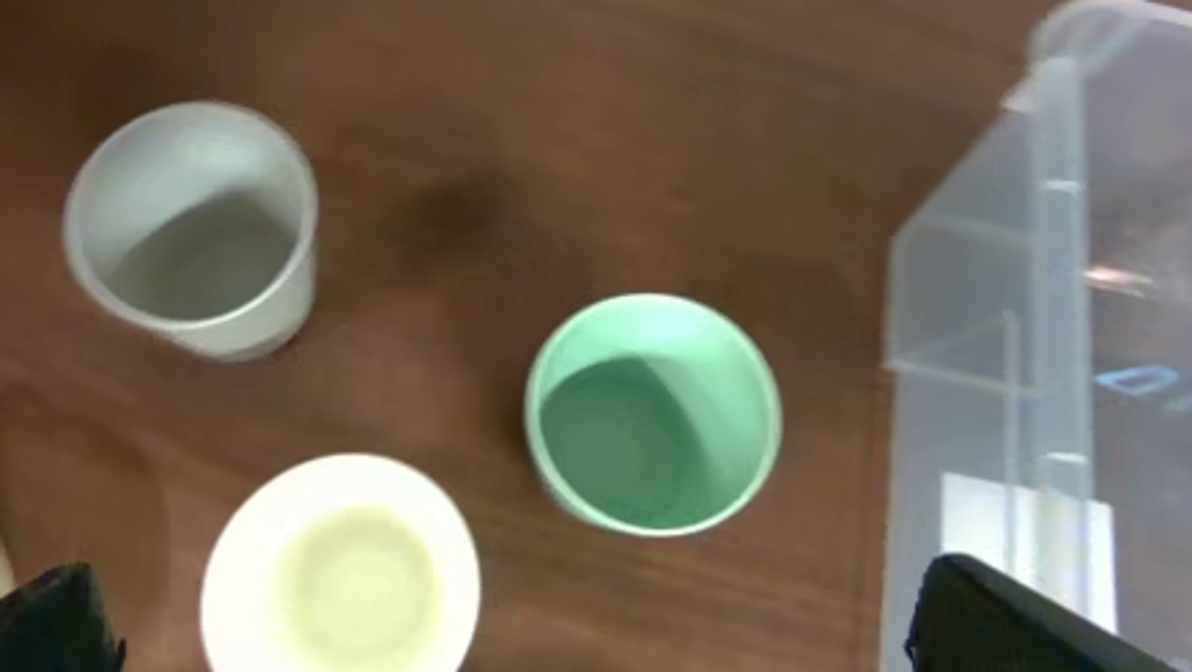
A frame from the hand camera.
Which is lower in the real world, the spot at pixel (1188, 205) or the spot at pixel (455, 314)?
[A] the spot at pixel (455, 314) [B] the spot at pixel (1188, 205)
A

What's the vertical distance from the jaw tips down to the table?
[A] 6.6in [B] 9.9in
B

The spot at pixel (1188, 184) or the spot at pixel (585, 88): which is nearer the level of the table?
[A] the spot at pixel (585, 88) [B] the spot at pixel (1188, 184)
A

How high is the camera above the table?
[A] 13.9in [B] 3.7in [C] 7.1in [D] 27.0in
A

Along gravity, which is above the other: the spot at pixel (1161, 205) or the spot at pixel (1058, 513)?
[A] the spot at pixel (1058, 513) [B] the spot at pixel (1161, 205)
A

